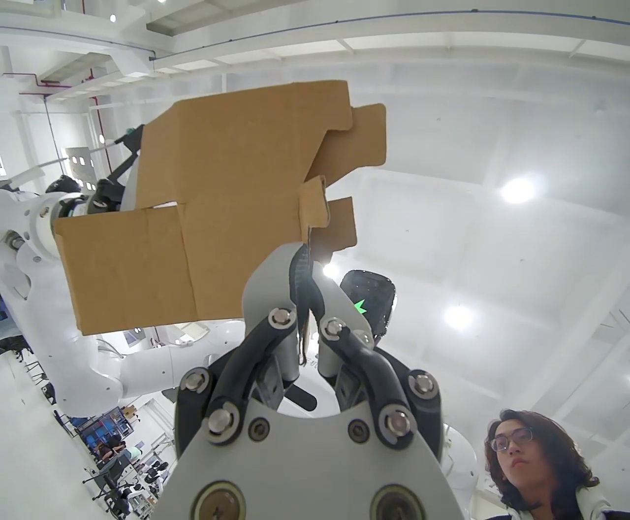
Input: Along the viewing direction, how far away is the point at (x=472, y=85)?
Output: 262 cm
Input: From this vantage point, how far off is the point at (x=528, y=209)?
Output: 263 cm
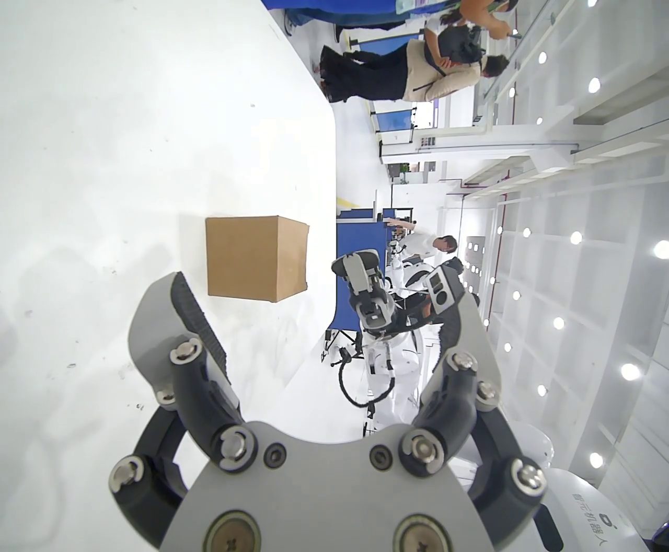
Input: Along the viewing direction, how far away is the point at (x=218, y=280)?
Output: 25 cm
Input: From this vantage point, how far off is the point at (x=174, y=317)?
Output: 8 cm
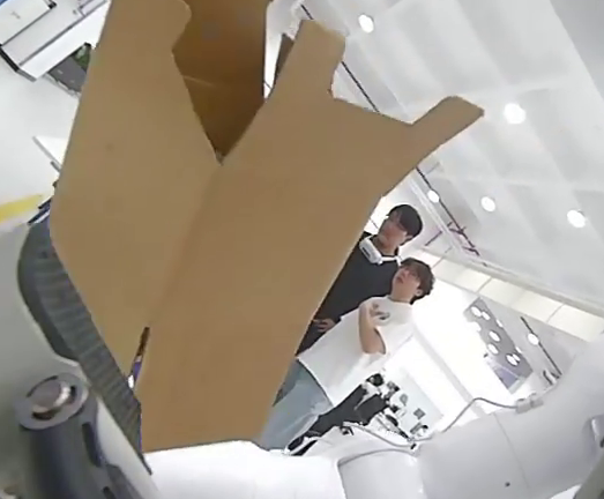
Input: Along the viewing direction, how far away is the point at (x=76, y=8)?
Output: 592 cm
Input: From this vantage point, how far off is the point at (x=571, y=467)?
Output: 44 cm
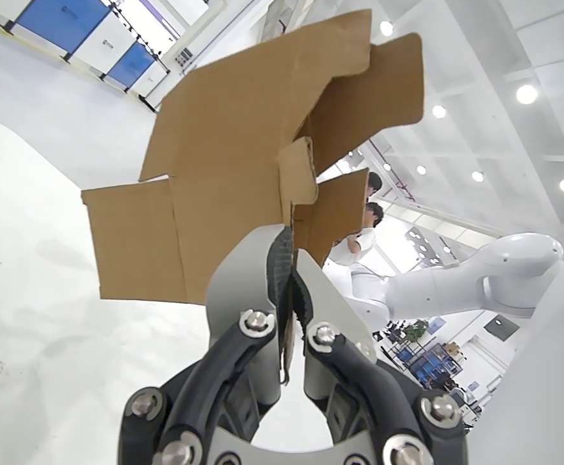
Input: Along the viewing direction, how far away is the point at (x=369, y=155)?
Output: 727 cm
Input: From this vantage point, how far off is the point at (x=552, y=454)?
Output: 25 cm
